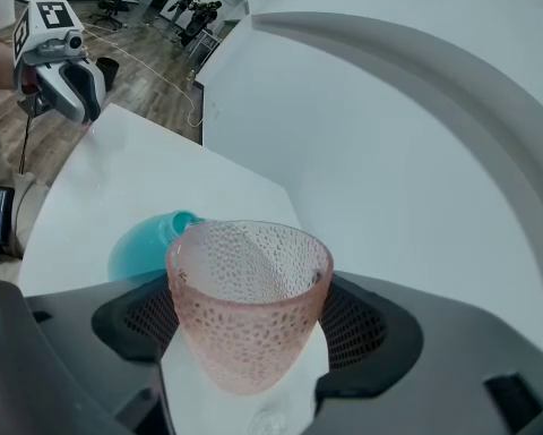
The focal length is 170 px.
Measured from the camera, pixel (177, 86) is 168.0 centimeters away.
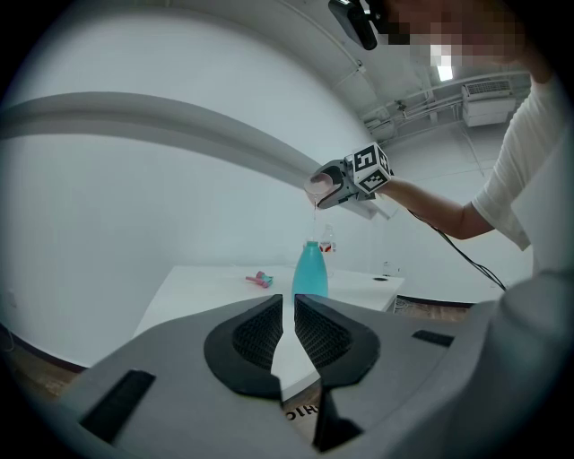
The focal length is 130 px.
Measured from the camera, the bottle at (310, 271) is 24.5 centimeters away.
